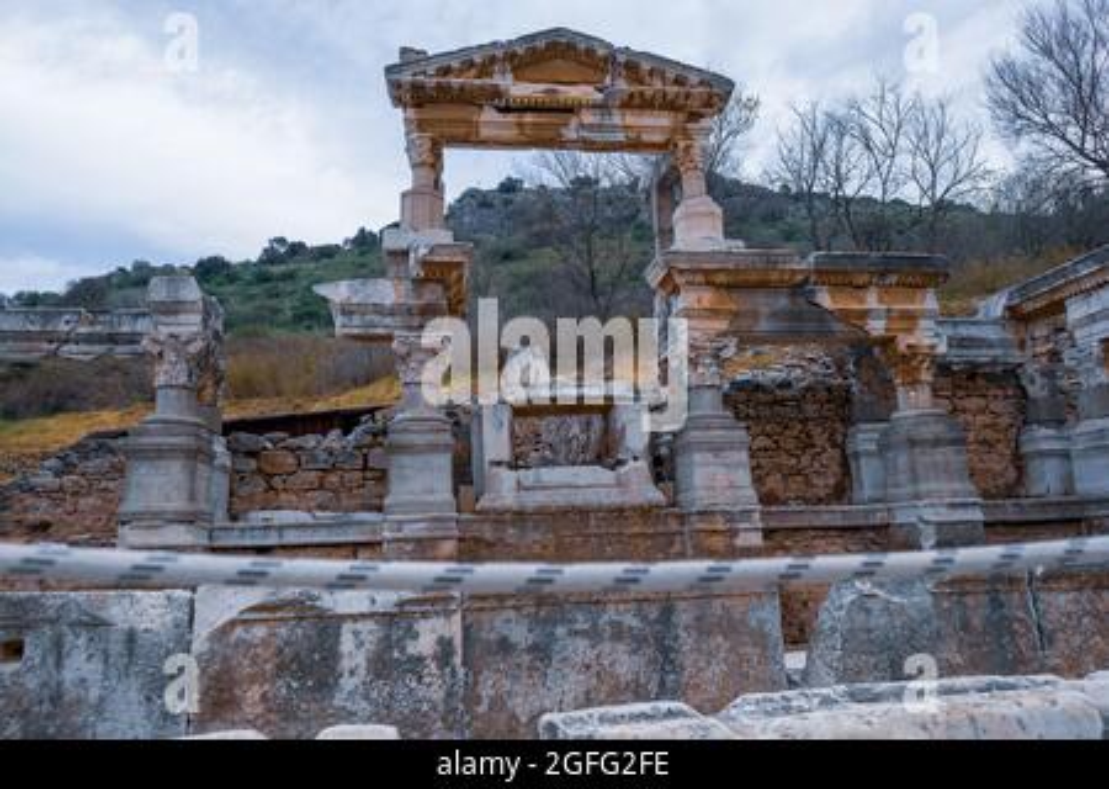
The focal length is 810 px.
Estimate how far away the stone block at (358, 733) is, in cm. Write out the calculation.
Edge pixels: (318, 732), (400, 732)
Actual span ~ 22.3 cm
Apparent span = 400 - 318 = 82 px
Depth = focal length * actual span / apparent span = 810 * 22.3 / 82 = 220.3 cm
